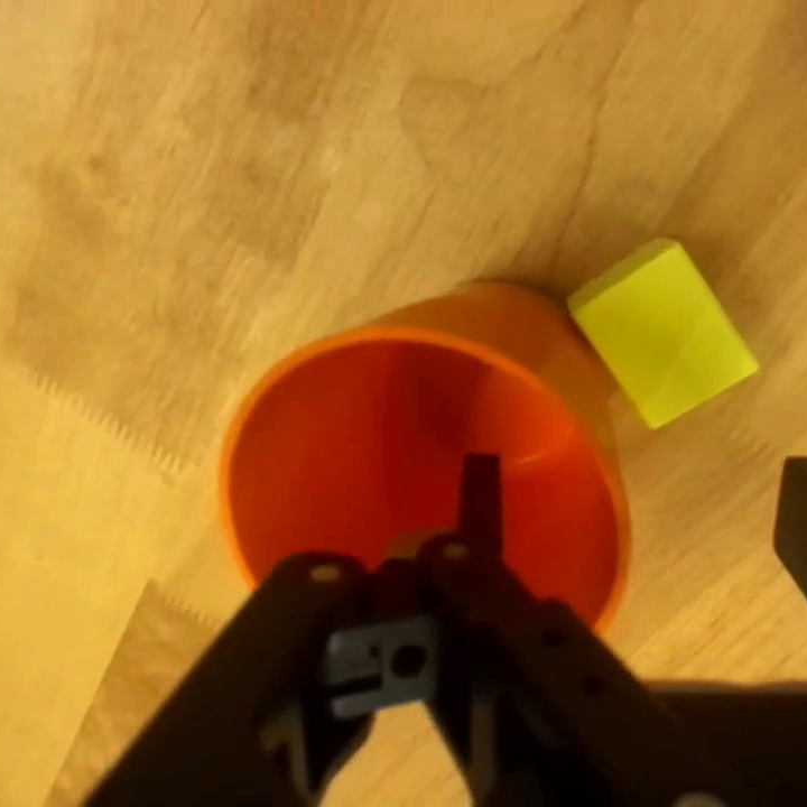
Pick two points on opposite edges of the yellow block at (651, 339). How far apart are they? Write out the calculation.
Real span ≈ 2.8 cm
Opposite edges: (608, 367), (715, 298)
Span in the image = √((715 - 608)² + (367 - 298)²) = 127 px
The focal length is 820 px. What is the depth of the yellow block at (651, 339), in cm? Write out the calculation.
Depth = focal length × real span / span in the image = 820 × 2.8 / 127 = 18.1 cm
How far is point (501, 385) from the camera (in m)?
0.23
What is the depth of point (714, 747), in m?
0.09
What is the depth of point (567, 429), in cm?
22.8
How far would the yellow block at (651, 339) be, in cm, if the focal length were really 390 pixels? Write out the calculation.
Depth = focal length × real span / span in the image = 390 × 2.8 / 127 = 8.6 cm
